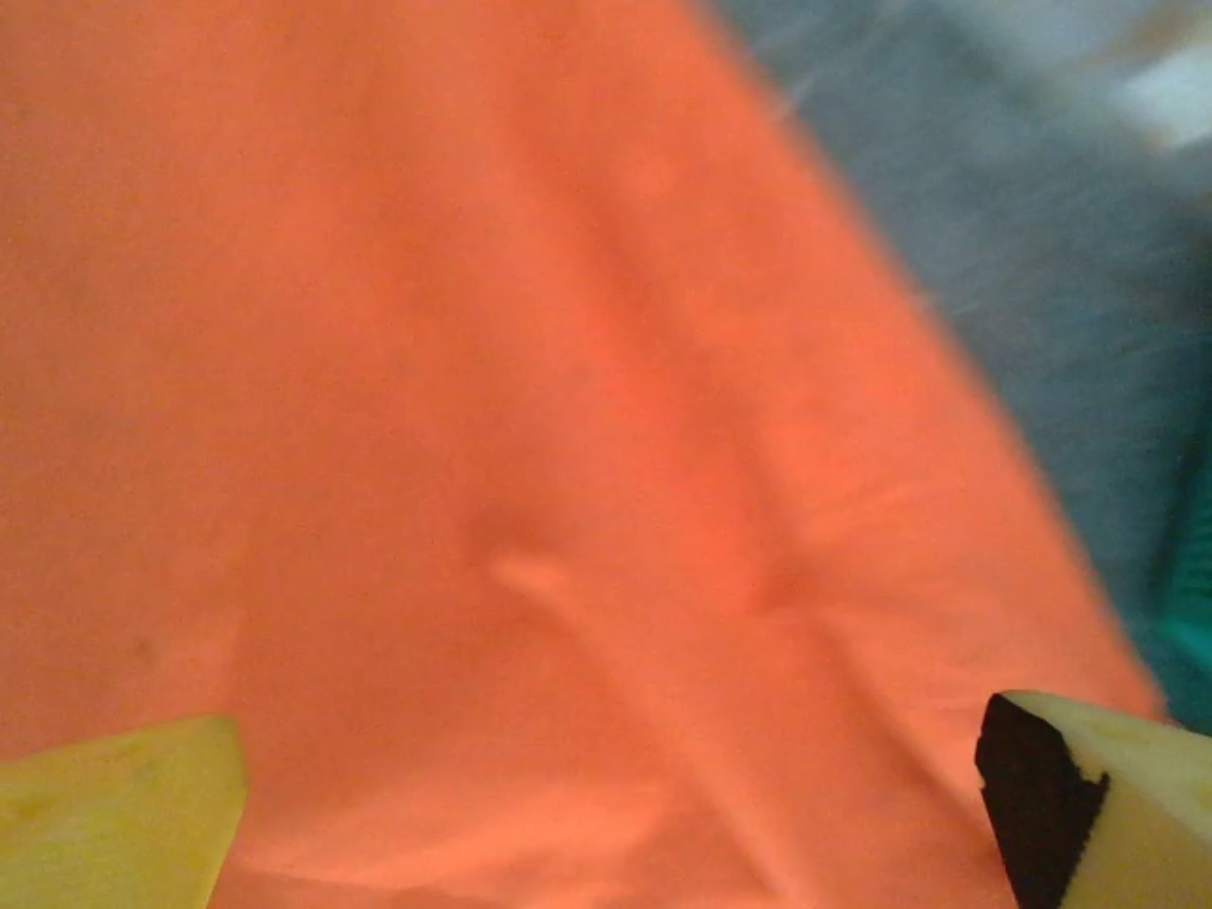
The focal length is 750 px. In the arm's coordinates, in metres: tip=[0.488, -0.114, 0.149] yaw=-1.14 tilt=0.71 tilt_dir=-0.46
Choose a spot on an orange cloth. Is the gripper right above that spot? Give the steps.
Orange cloth: at (485, 427)
Spot straight below the gripper: (358, 583)
Gap right in the picture ~ 0.036 m
Gap up in the picture ~ 0.041 m
Picture right, in the arm's axes = (cos(yaw), sin(yaw)) = (cos(-1.14), sin(-1.14)) = (0.418, -0.909)
Picture up, in the arm's axes = (-sin(yaw), cos(yaw)) = (0.909, 0.418)
Move = gap right * picture right + gap up * picture up = 0.036 * (0.418, -0.909) + 0.041 * (0.909, 0.418) = (0.052, -0.016) m
New position = tip + move = (0.488, -0.114) + (0.052, -0.016) = (0.540, -0.130) m
Distance to move = sqrt(0.052**2 + (-0.016)**2) = 0.054 m
Lined up (within 0.02 m)? 0.054 >= 0.02, so no
